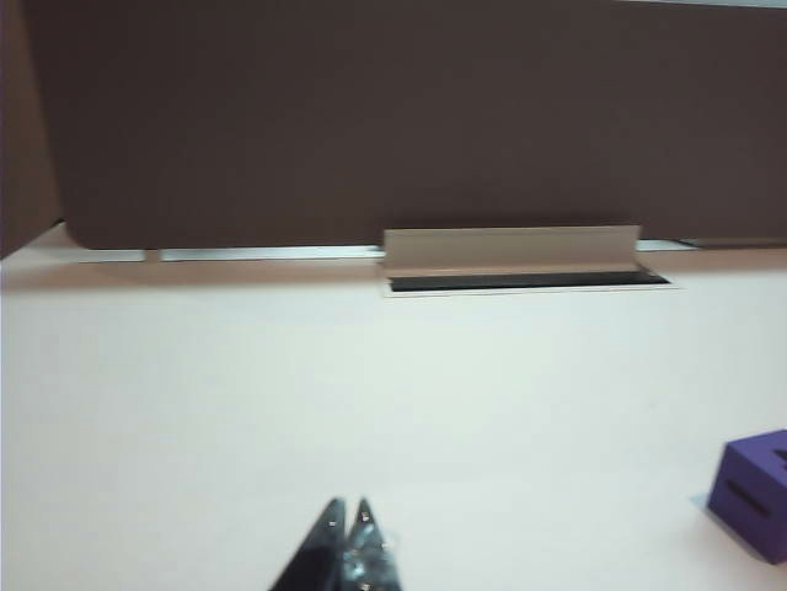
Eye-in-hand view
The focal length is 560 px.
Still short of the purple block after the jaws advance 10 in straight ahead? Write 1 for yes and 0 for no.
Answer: 0
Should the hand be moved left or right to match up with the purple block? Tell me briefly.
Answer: Right.
